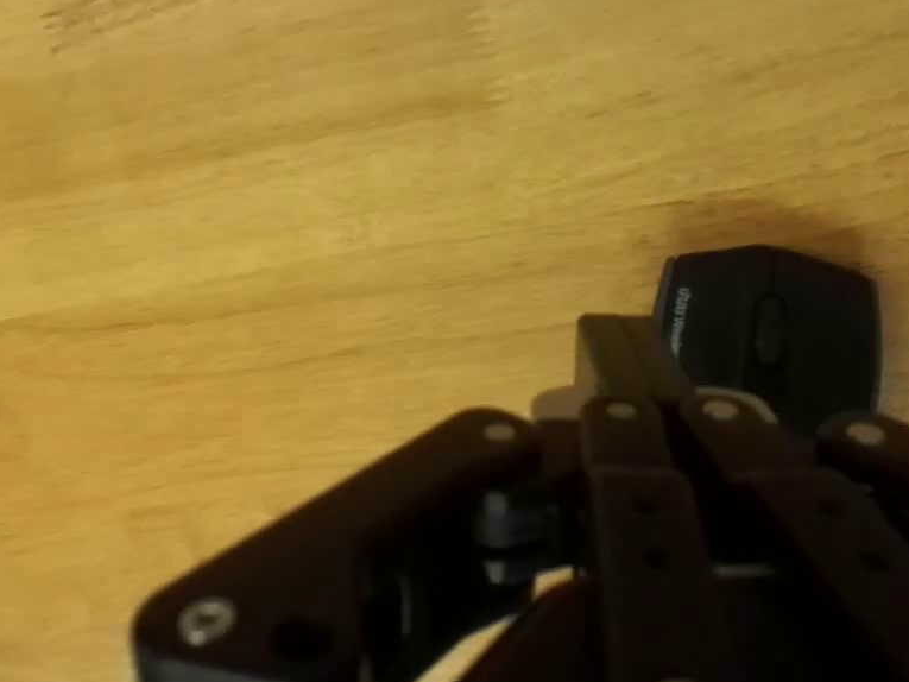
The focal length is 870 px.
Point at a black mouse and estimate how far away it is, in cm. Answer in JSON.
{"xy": [765, 311], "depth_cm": 22.0}
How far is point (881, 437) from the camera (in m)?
0.12
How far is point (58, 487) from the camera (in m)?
0.32
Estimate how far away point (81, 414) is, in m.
0.31
